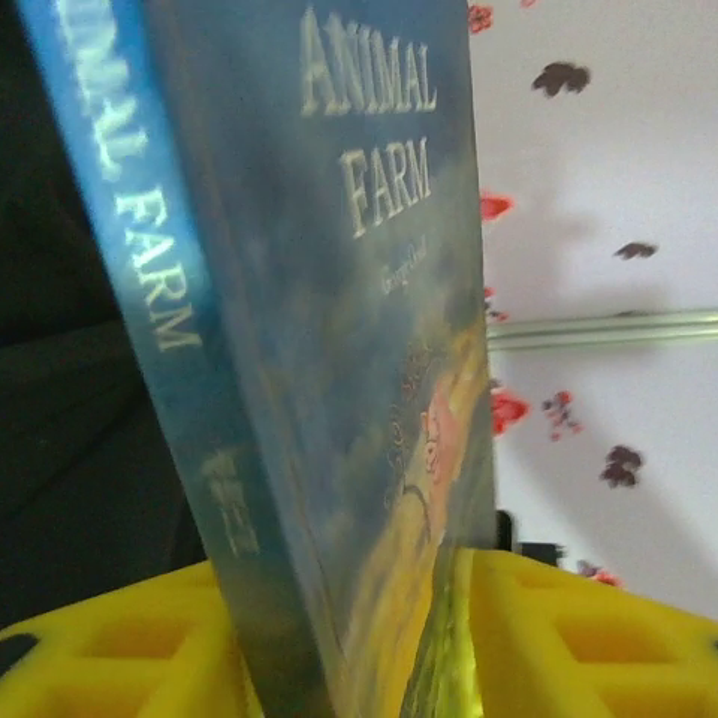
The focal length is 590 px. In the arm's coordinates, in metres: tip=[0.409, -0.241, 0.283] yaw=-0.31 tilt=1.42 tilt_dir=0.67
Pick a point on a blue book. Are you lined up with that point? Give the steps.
Blue book: pixel (272, 153)
Spot straight below the gripper: (371, 542)
Error right in the picture ≈ -0.060 m
Error up in the picture ≈ 0.024 m
Picture right, in the arm's axes = (cos(yaw), sin(yaw)) = (cos(-0.31), sin(-0.31)) = (0.952, -0.305)
Picture up, in the arm's axes = (-sin(yaw), cos(yaw)) = (0.305, 0.952)
Move = error right * picture right + error up * picture up = -0.060 * (0.952, -0.305) + 0.024 * (0.305, 0.952) = (-0.050, 0.041) m
Goal = tip + move = (0.409, -0.241) + (-0.050, 0.041) = (0.359, -0.200) m
Distance to move = sqrt((-0.050)^2 + 0.041^2) = 0.065 m
Lined up (within 0.02 m)? 0.065 >= 0.02, so no
